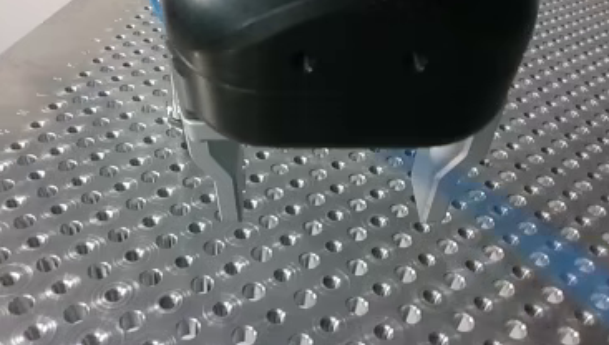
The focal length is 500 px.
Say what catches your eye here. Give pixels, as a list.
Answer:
- blue cable [550, 244]

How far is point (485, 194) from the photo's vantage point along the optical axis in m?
0.26

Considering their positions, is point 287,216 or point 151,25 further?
point 151,25

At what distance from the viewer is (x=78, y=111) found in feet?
0.92

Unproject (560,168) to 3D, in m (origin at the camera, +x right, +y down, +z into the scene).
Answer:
(0.140, -0.002, 0.282)

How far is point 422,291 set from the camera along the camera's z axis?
201 millimetres

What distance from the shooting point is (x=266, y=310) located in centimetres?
18.6

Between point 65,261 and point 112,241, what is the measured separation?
1.9 centimetres

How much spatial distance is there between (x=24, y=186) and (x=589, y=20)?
0.50 meters

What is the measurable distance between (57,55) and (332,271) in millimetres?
243

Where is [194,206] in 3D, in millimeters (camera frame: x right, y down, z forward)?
(-50, 15, 228)

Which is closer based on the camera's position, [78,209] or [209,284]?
[209,284]

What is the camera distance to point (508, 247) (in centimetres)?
22.7

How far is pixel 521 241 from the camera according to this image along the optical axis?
0.758 ft

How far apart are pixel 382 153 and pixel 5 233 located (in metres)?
0.18

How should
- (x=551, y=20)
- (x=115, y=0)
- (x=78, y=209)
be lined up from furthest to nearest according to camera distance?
(x=551, y=20), (x=115, y=0), (x=78, y=209)

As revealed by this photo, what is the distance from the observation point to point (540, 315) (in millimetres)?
198

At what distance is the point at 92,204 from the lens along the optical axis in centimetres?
22.1
